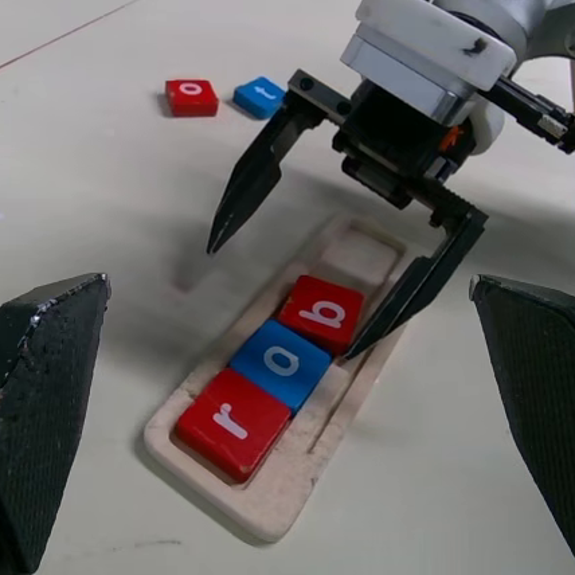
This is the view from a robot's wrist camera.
Question: Can I get the width of the blue block at (284, 363)? Round it.
Answer: 3 centimetres.

Question: Edge to edge, how wide is the red block at (235, 421)? Round it.
Answer: 3 centimetres.

Question: What's the depth to the blue block at (284, 363)? Round it.
Answer: 22 centimetres.

Question: I'd like the distance from the camera to the red block at (235, 421). Round it.
Answer: 20 centimetres.

